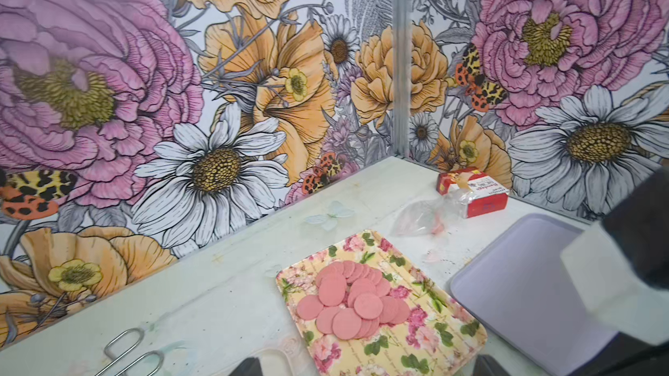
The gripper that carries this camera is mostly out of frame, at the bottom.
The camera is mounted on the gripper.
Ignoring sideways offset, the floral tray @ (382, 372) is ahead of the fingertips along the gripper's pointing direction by 16.6 centimeters.
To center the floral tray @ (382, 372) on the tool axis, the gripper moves 1.6 centimeters to the right and 23.5 centimeters down.
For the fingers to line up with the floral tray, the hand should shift 1.6 centimeters to the right.
